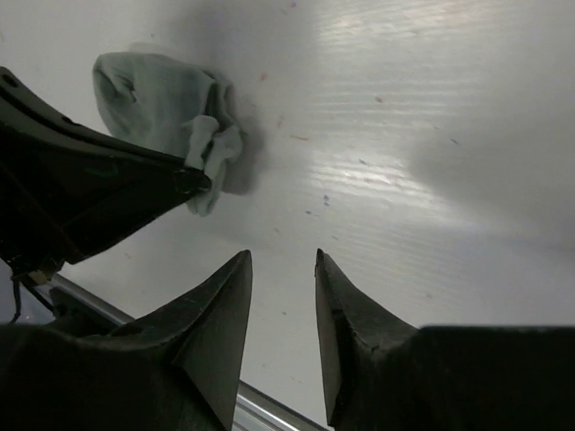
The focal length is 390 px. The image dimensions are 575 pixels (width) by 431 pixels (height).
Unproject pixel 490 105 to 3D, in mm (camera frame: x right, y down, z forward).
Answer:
(82, -45, 153)

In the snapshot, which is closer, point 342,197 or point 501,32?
point 501,32

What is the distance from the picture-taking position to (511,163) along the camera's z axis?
6.10 inches

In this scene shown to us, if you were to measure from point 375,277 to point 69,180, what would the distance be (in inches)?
6.78

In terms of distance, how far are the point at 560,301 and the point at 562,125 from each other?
0.243 ft

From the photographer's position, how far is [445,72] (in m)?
0.160

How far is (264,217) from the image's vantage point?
25.7cm

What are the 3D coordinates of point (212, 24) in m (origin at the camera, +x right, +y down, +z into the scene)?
(-0.045, -0.115, 0.232)

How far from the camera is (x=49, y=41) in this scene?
0.364 meters

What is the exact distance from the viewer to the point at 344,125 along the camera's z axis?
19.8cm

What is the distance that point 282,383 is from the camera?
0.304 metres

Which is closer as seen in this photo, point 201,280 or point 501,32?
point 501,32

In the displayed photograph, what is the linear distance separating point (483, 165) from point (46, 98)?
0.428m

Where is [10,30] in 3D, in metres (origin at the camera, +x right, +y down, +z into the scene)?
(-0.292, -0.195, 0.408)

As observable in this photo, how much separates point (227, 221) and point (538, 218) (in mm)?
195

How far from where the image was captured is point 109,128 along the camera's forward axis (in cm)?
30.2

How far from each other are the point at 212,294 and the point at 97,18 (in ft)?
0.978

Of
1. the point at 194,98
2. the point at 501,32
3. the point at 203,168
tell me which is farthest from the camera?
the point at 194,98

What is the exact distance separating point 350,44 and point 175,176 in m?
0.118

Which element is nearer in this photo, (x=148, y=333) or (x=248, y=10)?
(x=148, y=333)

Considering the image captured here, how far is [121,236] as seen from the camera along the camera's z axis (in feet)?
0.728

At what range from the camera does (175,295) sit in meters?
0.366

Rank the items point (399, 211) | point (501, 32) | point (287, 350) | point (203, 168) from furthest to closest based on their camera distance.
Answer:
point (287, 350) → point (203, 168) → point (399, 211) → point (501, 32)
